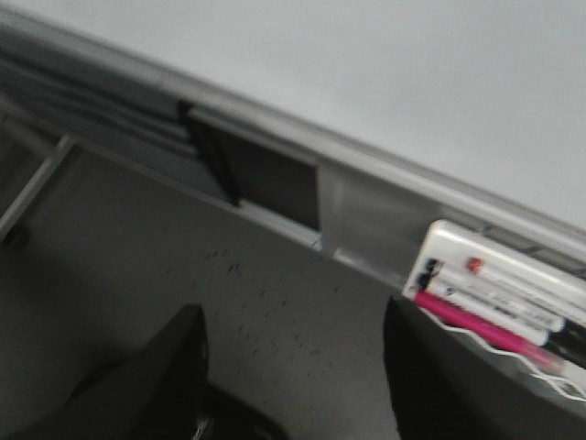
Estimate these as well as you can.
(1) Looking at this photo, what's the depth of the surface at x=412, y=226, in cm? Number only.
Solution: 44.4
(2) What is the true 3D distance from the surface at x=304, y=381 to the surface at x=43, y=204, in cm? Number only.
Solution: 79.3
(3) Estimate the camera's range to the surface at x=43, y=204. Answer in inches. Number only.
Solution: 45.8
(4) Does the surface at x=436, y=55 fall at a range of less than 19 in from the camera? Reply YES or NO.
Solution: YES
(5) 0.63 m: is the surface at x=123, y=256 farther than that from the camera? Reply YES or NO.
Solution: YES
